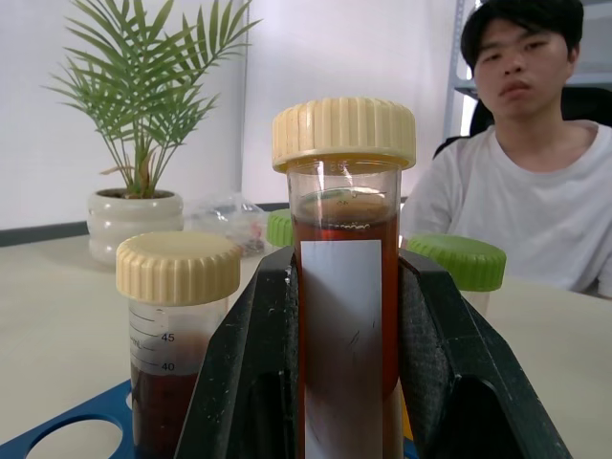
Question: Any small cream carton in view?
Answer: no

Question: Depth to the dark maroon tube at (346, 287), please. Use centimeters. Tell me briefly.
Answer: Approximately 7.7 centimeters.

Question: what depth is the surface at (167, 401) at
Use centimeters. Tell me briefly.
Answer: That's 11.0 centimeters.

